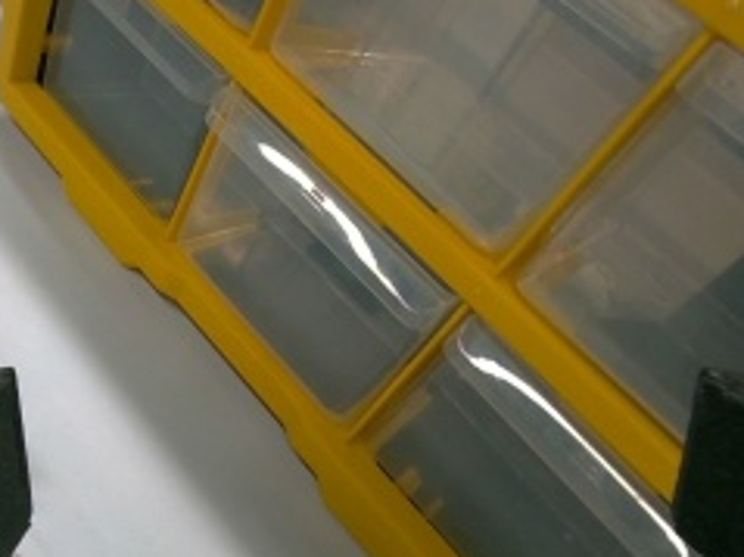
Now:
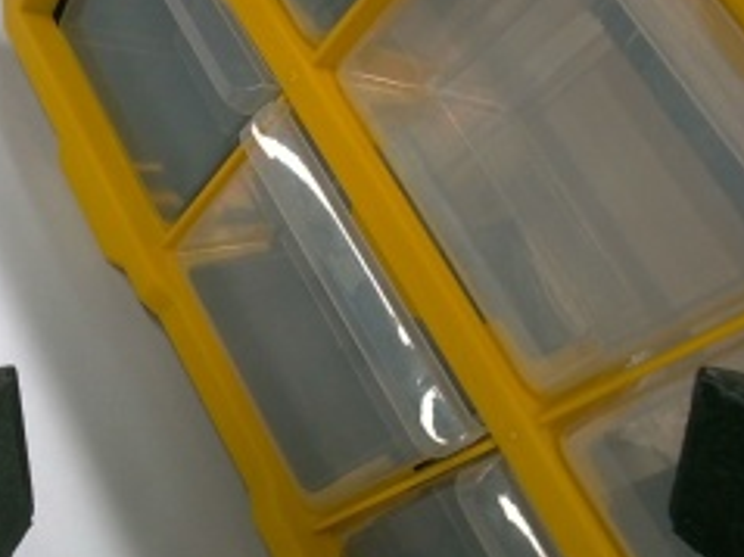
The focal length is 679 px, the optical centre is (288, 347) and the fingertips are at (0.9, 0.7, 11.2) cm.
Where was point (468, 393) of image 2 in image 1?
[437, 272]
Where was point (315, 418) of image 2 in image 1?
[326, 347]
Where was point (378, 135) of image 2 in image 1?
[317, 92]
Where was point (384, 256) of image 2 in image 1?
[346, 186]
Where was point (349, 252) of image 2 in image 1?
[319, 190]
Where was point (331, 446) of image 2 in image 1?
[346, 372]
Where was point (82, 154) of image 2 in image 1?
[84, 184]
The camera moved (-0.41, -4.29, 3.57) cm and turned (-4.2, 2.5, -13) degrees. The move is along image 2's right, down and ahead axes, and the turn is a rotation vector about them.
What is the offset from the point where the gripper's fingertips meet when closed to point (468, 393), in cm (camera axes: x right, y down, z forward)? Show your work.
In image 1: (437, 272)
Lens distortion: small
Without the rotation = (437, 272) rotated by (4.2, -2.5, 13) degrees = (426, 255)
Disparity in y = 255 − 393 = -138 px
Pixels from centre = 255 − 347 = -92 px
Depth = (focal length × move down − pixels from centre × move ahead) / disparity = (679 × (-4.29) − (-92) × 3.57) / (-138) = (-2912.91 − (-328.44)) / (-138) = -2584.47 / (-138) = 18.7 cm
Right of the camera = (x − centre x) × depth / focal length = (468 − 288) × 18.7 / 679 = 5.0 cm
Down from the camera = (y − centre y) × depth / focal length = (393 − 347) × 18.7 / 679 = 1.3 cm
Offset = (right, down, depth) − fingertips = (5.0, 1.3, 18.7) − (0.9, 0.7, 11.2) = (4.1, 0.6, 7.5) cm
Between the fingers? no
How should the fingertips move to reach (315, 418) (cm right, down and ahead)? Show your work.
In image 1: (326, 347)
Lens distortion: small
Without the rotation = (326, 347) rotated by (4.2, -2.5, 13) degrees = (301, 303)
Disparity in y = 303 − 418 = -115 px
Pixels from centre = 303 − 347 = -44 px
Depth = (focal length × move down − pixels from centre × move ahead) / disparity = (679 × (-4.29) − (-44) × 3.57) / (-115) = (-2912.91 − (-157.08)) / (-115) = -2755.83 / (-115) = 24.0 cm
Right of the camera = (x − centre x) × depth / focal length = (315 − 288) × 24.0 / 679 = 1.0 cm
Down from the camera = (y − centre y) × depth / focal length = (418 − 347) × 24.0 / 679 = 2.5 cm
Offset = (right, down, depth) − fingertips = (1.0, 2.5, 24.0) − (0.9, 0.7, 11.2) = (0.1, 1.8, 12.8) cm
Between the fingers? no
